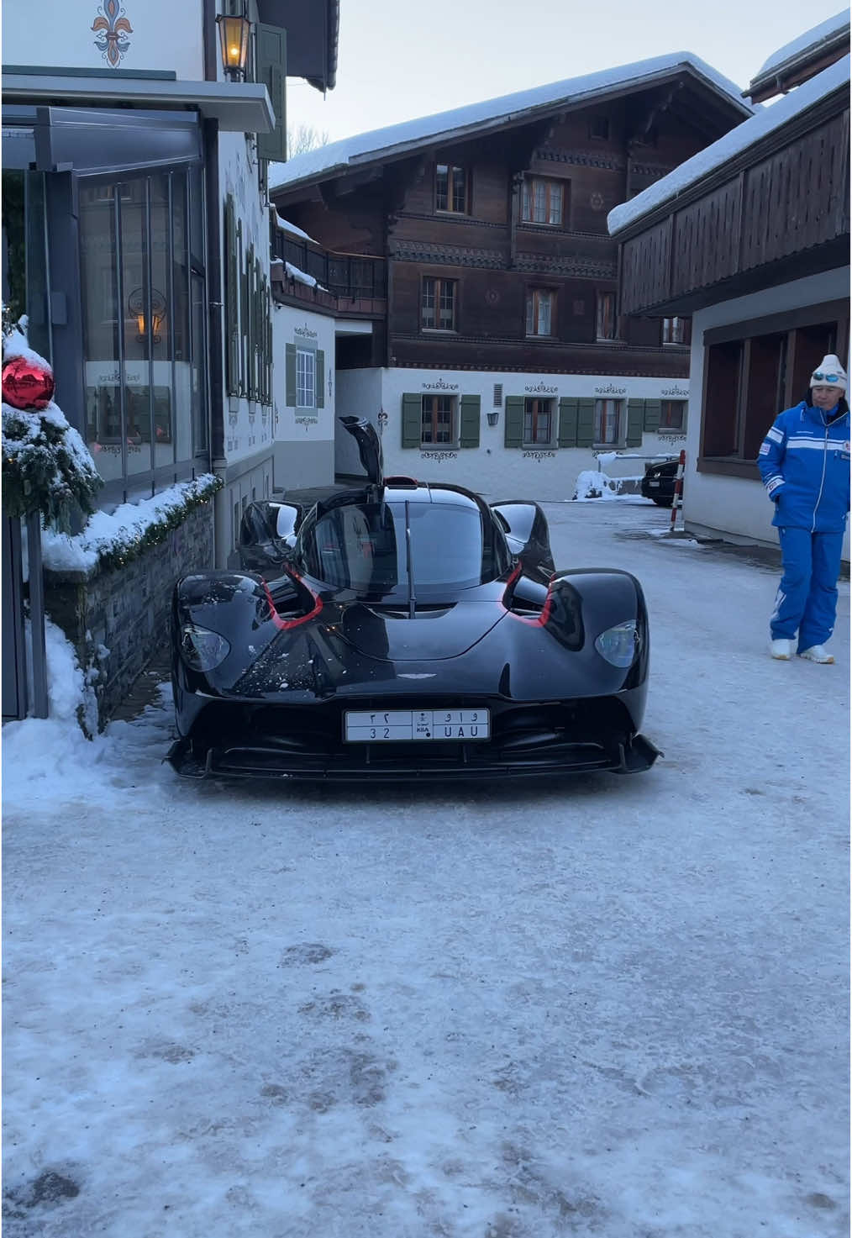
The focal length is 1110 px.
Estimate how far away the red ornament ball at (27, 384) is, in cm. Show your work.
Endpoints: (27, 359), (28, 412)
Actual size ≈ 19.4 cm
Size in the image = √((28 − 27)² + (412 − 359)²) = 53 px
Depth = focal length × actual size ÷ size in the image = 1110 × 19.4 ÷ 53 = 406.3 cm
